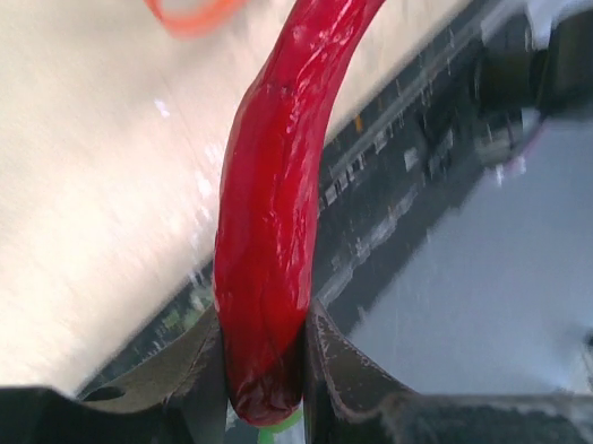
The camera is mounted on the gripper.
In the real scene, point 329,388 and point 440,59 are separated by 41.4 centimeters, point to point.
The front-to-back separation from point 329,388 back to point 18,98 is 16.5 centimeters.
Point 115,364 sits 28.6 centimeters from the camera.
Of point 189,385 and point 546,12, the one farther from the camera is point 546,12.
